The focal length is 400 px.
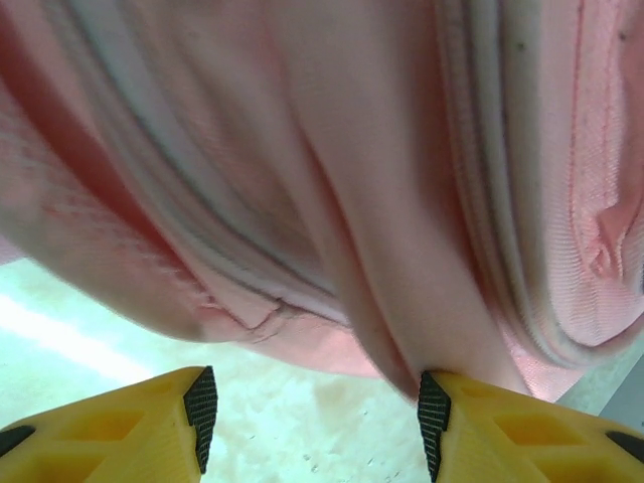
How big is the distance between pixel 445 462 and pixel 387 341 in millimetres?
28

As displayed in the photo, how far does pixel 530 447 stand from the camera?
6.0 centimetres

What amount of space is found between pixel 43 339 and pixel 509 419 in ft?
0.47

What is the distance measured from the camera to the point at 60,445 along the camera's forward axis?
0.194 feet

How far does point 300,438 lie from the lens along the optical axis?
0.23m

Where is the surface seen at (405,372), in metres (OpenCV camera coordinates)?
(0.022, 0.032, 0.098)

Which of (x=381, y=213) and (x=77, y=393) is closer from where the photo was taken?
(x=381, y=213)

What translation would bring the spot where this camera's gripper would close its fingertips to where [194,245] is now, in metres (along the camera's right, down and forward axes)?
(-0.031, -0.034, 0.006)

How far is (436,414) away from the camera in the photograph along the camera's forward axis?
0.273 feet

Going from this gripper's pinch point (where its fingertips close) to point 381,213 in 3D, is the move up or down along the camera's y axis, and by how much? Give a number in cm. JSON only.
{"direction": "up", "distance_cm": 4.1}

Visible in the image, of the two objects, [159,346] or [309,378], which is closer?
[159,346]

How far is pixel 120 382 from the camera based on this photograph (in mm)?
156

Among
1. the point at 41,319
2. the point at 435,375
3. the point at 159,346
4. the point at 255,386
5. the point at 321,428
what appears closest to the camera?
the point at 435,375

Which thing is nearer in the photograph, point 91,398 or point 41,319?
point 91,398

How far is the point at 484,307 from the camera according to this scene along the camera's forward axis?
9.5cm

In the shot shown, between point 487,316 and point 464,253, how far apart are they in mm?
17

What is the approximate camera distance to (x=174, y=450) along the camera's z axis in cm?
7.0

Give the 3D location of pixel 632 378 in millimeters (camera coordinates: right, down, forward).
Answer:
(542, 229, 670)

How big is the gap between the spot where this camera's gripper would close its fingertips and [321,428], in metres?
0.16

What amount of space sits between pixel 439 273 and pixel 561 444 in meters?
0.04

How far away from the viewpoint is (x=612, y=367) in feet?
1.82

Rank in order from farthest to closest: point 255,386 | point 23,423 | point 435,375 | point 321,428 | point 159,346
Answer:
point 321,428
point 255,386
point 159,346
point 435,375
point 23,423

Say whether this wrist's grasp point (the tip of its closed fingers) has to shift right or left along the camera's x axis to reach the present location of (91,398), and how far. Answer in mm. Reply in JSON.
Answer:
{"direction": "left", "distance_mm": 43}

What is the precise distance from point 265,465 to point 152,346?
0.11m

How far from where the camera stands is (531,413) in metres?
0.07

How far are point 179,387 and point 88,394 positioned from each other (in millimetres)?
98

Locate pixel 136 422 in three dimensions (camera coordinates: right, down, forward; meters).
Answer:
(-0.032, 0.031, 0.070)
